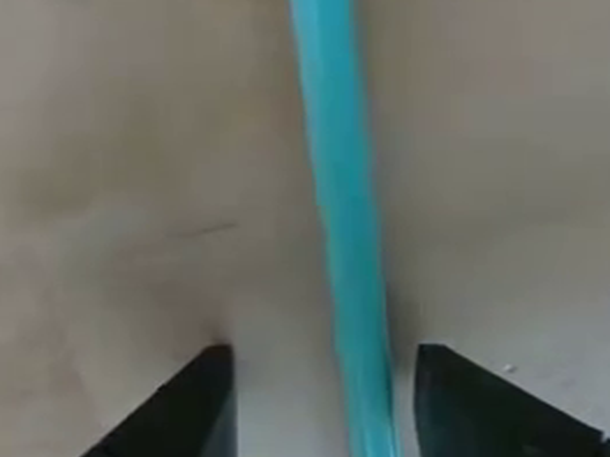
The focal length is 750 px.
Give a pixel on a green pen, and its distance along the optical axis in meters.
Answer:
(343,183), 0.100 meters

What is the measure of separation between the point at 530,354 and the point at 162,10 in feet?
0.24

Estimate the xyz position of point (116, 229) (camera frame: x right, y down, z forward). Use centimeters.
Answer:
(-2.6, 0.0, 10.1)

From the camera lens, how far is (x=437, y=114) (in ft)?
0.34

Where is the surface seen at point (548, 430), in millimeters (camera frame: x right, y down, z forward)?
(26, 21, 79)

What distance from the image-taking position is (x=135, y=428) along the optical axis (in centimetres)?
7.5

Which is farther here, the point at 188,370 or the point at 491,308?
the point at 491,308

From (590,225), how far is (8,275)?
83 mm

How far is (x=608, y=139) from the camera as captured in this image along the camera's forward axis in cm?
10.7

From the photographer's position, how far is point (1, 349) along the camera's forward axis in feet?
0.34

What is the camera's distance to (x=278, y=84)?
98 mm

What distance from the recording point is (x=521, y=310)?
113mm

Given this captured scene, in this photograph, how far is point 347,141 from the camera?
0.324 feet

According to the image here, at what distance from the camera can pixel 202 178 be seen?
0.10m

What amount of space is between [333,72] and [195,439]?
0.05 metres
